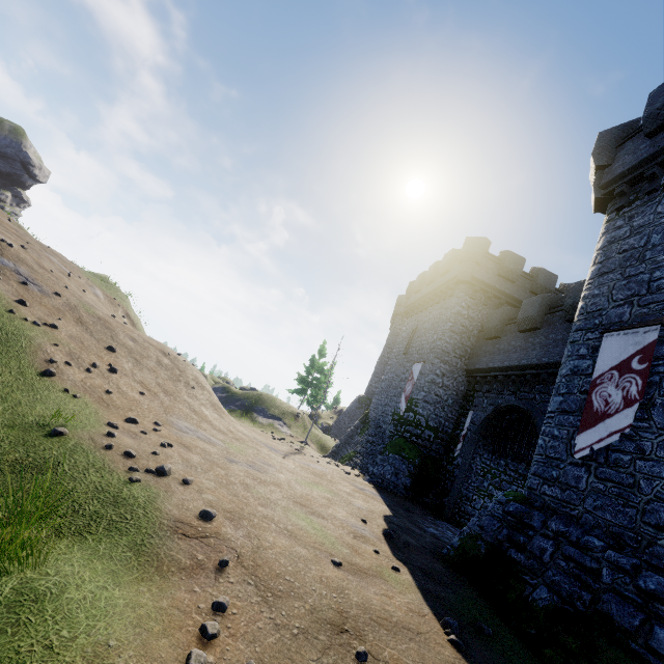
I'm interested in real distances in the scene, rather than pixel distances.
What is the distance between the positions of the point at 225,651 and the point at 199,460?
5603 millimetres

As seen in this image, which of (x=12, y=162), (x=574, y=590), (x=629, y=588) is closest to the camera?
(x=629, y=588)

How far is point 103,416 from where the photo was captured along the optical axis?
8578mm

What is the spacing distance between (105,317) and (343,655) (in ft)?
53.7

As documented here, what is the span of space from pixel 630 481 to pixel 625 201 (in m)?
9.56

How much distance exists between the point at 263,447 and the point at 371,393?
1449 inches

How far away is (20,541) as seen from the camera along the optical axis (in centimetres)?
396

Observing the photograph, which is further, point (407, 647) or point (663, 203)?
point (663, 203)

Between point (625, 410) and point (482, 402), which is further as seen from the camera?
point (482, 402)

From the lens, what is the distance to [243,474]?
30.6 ft

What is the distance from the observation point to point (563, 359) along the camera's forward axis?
11.2 meters

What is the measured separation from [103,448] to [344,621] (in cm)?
566

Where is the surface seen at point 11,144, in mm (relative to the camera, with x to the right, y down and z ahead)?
(-59199, -34637, 61406)

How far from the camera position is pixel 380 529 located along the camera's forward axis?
10.1 metres

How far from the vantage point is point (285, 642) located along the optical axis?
13.5 ft

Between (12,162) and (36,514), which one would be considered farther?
(12,162)

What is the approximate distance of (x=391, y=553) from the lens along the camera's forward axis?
8422 mm

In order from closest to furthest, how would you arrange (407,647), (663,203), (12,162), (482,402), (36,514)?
(36,514) < (407,647) < (663,203) < (482,402) < (12,162)

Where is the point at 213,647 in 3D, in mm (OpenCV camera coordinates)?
(-1314, 3494, 3672)

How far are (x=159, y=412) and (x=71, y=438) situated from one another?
449 centimetres

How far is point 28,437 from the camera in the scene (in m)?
6.25

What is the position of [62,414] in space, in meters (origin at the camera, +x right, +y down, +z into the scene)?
(-6.10, 1.87, 7.52)

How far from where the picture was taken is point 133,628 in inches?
139
